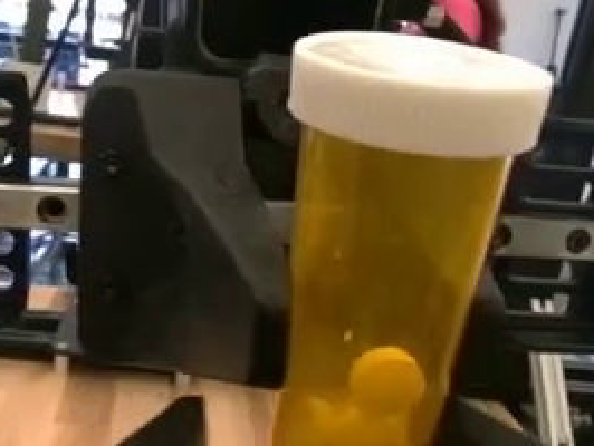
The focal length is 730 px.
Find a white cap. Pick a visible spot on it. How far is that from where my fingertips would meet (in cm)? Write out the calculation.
Where the fingertips would meet: pixel (311, 427), depth: about 11.0 cm
White cap: pixel (418, 94), depth: about 7.1 cm
Forward = object depth - fingertip depth = 7.1 - 11.0 = -3.9 cm
Right of the fingertips: about 0.7 cm
Down from the fingertips: about -3.9 cm
Total distance = sqrt(forward^2 + right^2 + down^2) = sqrt((-3.9)^2 + 0.7^2 + (-3.9)^2) = 5.6 cm
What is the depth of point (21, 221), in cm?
15.8
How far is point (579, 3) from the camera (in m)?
0.614
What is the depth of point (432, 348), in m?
0.086
